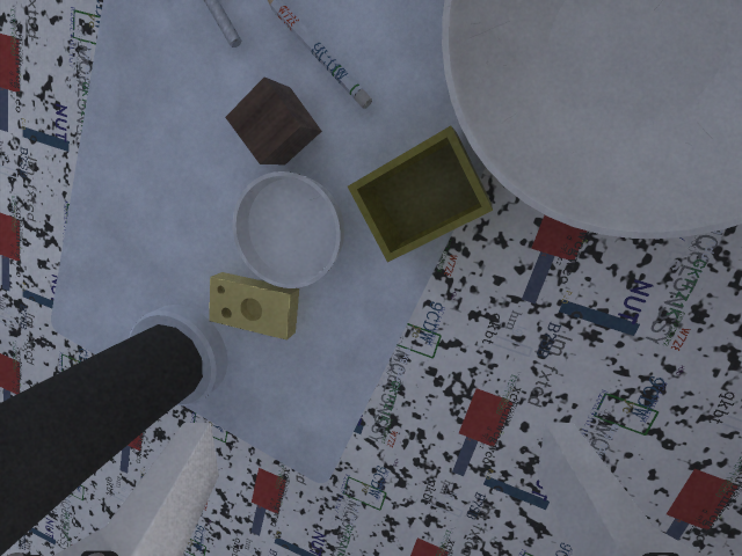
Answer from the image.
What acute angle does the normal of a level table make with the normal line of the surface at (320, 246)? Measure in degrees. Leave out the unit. 0
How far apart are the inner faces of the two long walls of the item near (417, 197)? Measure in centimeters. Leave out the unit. 4.4
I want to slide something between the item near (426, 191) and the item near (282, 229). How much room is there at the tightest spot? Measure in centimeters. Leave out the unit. 2.5
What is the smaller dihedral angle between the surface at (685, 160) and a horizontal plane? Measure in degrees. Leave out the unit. 35
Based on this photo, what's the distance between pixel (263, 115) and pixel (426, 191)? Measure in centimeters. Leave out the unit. 11.8
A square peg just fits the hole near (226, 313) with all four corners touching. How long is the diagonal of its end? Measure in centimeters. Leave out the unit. 0.9
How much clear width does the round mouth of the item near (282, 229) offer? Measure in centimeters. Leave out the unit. 8.0
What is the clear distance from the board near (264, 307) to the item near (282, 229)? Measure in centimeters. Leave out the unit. 0.5
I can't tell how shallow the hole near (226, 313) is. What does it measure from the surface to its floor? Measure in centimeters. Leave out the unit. 0.8
